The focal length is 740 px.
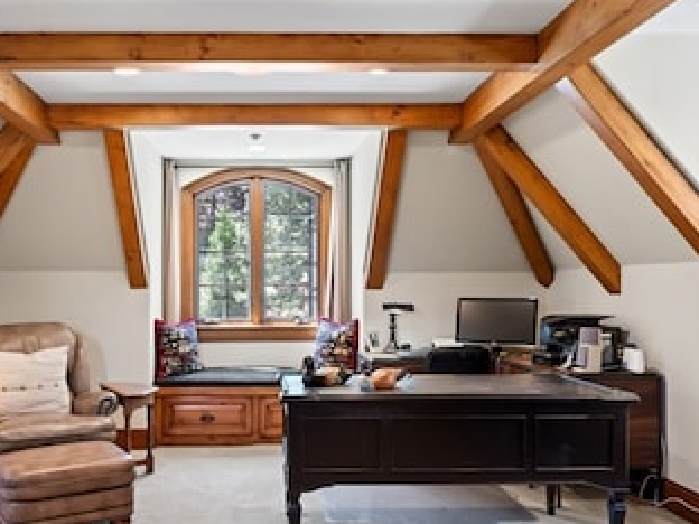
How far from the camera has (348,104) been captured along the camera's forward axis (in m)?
5.03

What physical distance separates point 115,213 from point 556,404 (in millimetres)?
3520

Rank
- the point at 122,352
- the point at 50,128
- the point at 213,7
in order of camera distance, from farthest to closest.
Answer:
the point at 122,352 → the point at 50,128 → the point at 213,7

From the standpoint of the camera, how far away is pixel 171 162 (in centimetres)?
666

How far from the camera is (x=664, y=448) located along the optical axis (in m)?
4.71

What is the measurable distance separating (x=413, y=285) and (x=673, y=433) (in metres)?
2.44

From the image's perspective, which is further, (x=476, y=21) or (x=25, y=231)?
(x=25, y=231)

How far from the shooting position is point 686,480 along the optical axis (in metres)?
4.49

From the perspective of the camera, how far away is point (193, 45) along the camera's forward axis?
367cm

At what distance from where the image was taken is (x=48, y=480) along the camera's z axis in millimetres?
3660

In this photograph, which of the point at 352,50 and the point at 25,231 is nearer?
the point at 352,50

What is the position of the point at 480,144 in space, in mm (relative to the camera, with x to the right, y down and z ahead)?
(893, -813, 5360)

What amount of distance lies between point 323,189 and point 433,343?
1.95m

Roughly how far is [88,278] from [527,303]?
3.49 meters

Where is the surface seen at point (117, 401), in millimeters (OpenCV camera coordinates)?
(-1630, 983, 5045)

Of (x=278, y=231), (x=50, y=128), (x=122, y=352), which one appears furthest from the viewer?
(x=278, y=231)

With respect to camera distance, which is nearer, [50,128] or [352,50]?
[352,50]

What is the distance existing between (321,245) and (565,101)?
325 centimetres

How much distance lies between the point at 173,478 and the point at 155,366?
4.33 feet

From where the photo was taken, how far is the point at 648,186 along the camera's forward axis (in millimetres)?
3957

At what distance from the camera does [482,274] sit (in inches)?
256

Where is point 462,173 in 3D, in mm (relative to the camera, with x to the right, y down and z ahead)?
(830, -659, 5764)

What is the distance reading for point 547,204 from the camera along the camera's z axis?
17.3 feet
